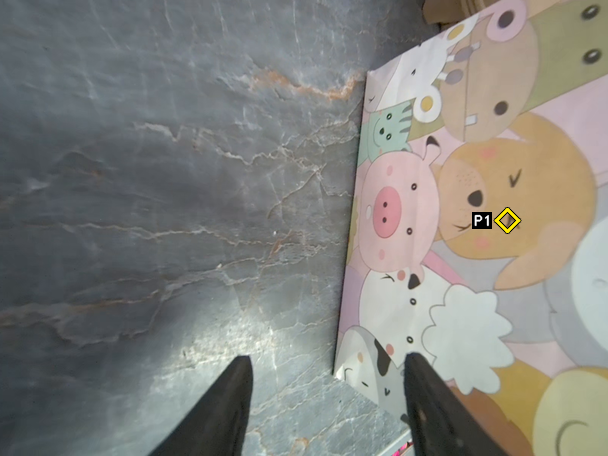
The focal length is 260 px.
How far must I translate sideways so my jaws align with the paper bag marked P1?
Right 0.08 meters
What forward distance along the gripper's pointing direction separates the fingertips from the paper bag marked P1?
0.04 meters
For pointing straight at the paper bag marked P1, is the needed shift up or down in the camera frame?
Up
